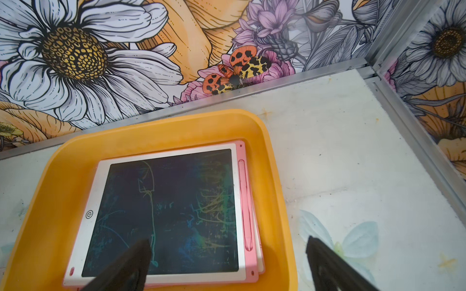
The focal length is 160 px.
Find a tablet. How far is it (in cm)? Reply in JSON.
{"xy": [175, 198], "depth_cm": 26.3}
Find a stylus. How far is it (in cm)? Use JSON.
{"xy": [243, 184], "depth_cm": 25.7}
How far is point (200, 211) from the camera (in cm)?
24.9
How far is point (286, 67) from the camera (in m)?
0.365
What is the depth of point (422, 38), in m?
0.291
